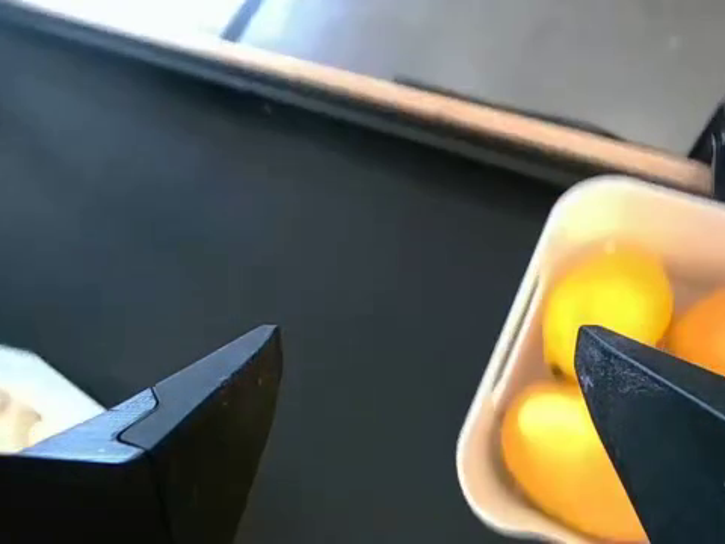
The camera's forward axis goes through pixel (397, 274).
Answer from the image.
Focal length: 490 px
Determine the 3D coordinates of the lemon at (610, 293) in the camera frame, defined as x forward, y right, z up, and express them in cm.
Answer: (20.6, 9.0, -0.9)
